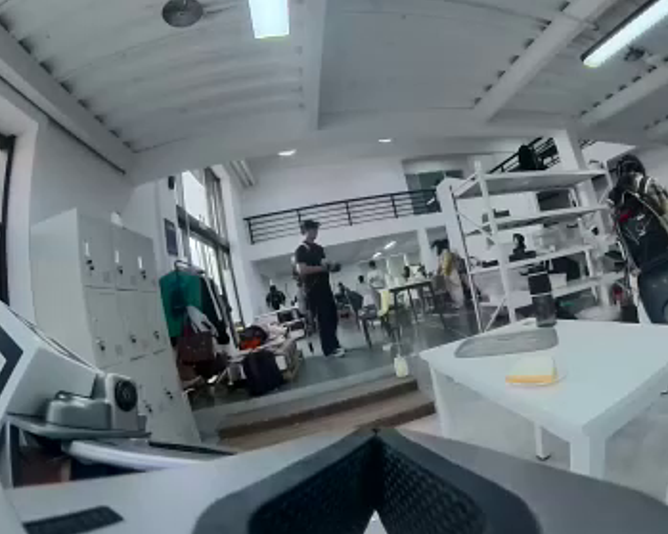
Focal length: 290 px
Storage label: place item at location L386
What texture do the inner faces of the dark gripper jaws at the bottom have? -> A grid of small bumps or dimples
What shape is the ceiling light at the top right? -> A long, narrow bar
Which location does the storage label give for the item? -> L386
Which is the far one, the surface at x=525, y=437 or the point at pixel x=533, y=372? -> The surface at x=525, y=437
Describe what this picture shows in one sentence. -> A wide-angle view of a bright indoor workspace with lockers on the left, a person in dark clothes standing in the middle, and a white table and metal shelves on the right.
